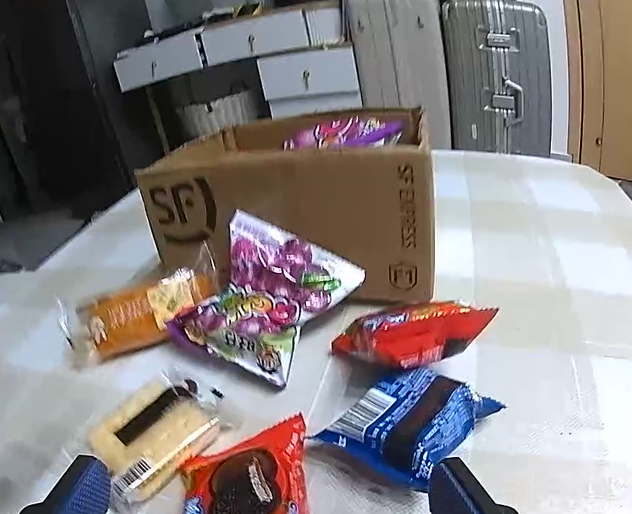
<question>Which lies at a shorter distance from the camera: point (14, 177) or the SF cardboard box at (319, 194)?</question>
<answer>Closer: the SF cardboard box at (319, 194)</answer>
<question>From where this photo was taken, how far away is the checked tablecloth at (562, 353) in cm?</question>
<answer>21.9 centimeters or so.</answer>
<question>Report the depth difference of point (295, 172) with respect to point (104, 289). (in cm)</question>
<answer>Just about -9.5 centimeters.</answer>
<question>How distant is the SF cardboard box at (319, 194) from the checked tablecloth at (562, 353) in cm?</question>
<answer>It's about 17.1 centimeters.</answer>
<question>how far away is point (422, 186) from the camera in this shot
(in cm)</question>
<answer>Roughly 22.8 centimeters from the viewpoint.</answer>
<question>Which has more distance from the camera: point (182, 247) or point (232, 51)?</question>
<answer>Looks like point (232, 51).</answer>
